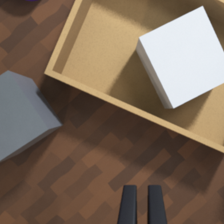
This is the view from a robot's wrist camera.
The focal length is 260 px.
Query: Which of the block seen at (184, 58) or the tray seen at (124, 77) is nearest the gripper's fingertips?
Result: The block.
